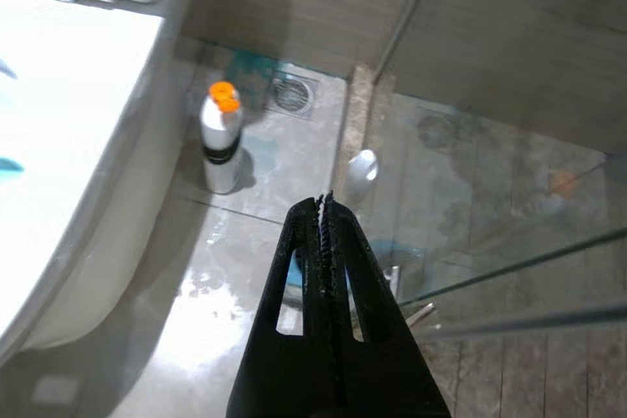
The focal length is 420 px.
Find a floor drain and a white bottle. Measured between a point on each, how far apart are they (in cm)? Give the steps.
Floor drain: at (291, 88), depth: about 89.5 cm
White bottle: at (222, 112), depth: about 57.2 cm
Offset across the image: about 17.7 cm
Depth offset = 89.5 - 57.2 = 32.3 cm
Total distance = sqrt(offset across the image^2 + depth offset^2) = sqrt(17.7^2 + 32.3^2) = 36.8 cm
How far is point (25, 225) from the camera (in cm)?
34.3
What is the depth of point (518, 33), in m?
0.685
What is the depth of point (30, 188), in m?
0.351
